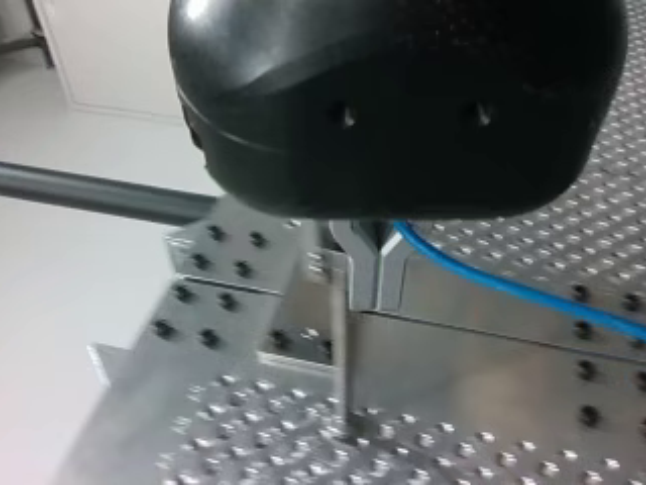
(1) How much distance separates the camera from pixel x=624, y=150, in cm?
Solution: Roughly 49.7 centimeters.
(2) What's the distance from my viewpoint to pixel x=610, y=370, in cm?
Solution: Roughly 34.4 centimeters.
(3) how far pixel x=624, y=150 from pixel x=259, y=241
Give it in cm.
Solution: Roughly 30.6 centimeters.
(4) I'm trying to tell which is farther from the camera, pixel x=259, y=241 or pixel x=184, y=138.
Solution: Pixel x=184, y=138.
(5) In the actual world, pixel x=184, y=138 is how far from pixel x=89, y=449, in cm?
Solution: Roughly 152.0 centimeters.
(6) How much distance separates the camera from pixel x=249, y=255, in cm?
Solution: Roughly 41.3 centimeters.
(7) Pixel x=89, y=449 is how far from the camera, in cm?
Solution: Roughly 31.3 centimeters.
